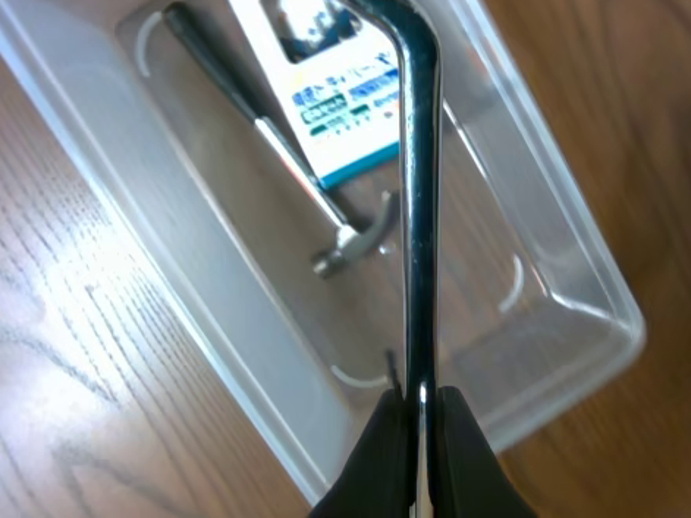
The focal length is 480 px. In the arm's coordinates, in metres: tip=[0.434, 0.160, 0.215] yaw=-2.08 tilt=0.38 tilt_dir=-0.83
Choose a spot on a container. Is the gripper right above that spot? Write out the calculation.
Container: at (542, 326)
Spot straight below the gripper: (374, 280)
Error right in the image ≈ 0.117 m
Error up in the image ≈ -0.033 m
Image right, in the arm's axes = (cos(yaw), sin(yaw)) = (cos(-2.08), sin(-2.08)) = (-0.487, -0.873)
Image up, in the arm's axes = (-sin(yaw), cos(yaw)) = (0.873, -0.487)
Move = error right * image right + error up * image up = 0.117 * (-0.487, -0.873) + (-0.033) * (0.873, -0.487) = (-0.086, -0.086) m
New position = tip + move = (0.434, 0.160) + (-0.086, -0.086) = (0.348, 0.074) m
Length of the move = sqrt((-0.086)^2 + (-0.086)^2) = 0.122 m
Lined up (within 0.02 m)? 0.122 >= 0.02, so no
